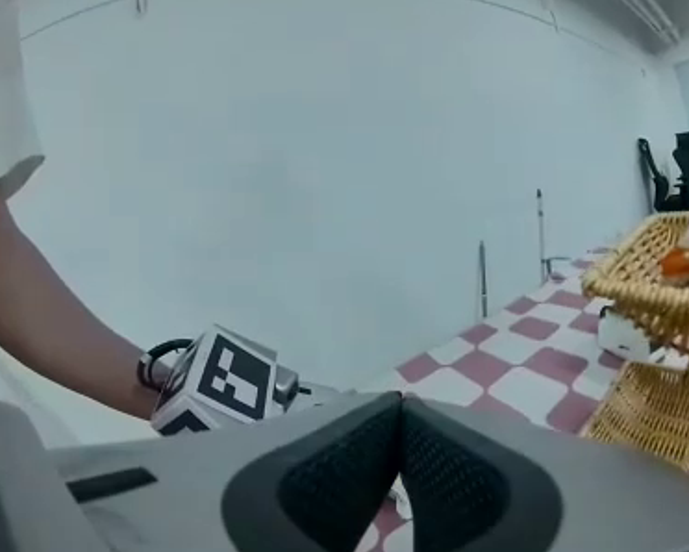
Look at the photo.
Point (367, 125) is it farther from camera than point (454, 304)? Answer yes or no. -> no
Estimate the extra distance from the camera to point (623, 56) compared with point (456, 326). Answer in m. Number only. -> 0.27
Which of these two is further from the camera: point (497, 297), point (456, 117)? -> point (497, 297)
